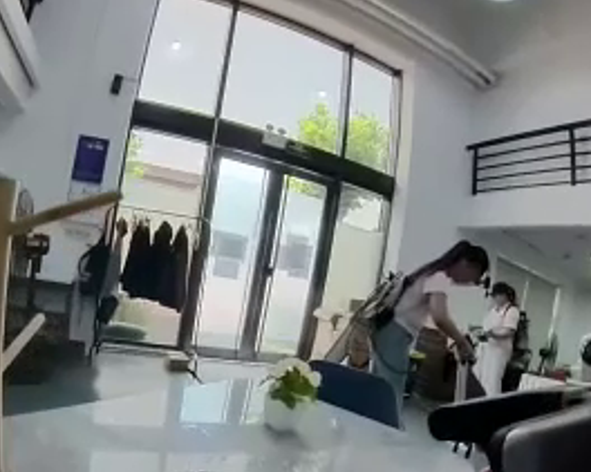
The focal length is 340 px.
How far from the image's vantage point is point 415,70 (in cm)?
526.7

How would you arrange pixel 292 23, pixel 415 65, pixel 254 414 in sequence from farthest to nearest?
pixel 415 65
pixel 292 23
pixel 254 414

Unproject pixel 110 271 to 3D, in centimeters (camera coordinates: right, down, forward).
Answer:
(-168.1, 28.5, 278.4)

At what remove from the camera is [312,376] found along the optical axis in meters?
0.64

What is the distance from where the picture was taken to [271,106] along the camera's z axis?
4.26 m

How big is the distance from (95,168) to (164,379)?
2.14m

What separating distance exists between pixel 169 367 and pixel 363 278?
9.833 feet

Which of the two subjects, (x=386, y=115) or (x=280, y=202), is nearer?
(x=280, y=202)

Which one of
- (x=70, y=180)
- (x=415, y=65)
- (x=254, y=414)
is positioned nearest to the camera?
(x=254, y=414)

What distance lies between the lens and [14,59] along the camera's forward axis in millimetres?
2121

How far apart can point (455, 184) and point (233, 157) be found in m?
3.59

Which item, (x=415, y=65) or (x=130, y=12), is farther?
(x=415, y=65)

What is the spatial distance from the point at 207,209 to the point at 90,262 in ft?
4.67

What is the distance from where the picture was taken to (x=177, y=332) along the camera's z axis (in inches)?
138.14

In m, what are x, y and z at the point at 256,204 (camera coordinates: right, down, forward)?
(-0.456, -0.380, 4.089)

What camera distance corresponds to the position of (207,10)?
154.89 inches

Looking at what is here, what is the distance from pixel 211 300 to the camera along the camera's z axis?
3.73 m

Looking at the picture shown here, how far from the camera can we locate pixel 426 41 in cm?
500.7

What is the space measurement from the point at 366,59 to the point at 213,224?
11.594ft

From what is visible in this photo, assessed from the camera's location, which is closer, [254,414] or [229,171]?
[254,414]

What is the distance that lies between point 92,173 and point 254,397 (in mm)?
2969

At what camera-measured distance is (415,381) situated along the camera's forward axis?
4054mm

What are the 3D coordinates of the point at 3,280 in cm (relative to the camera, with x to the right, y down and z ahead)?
(-16.5, 1.9, 14.6)
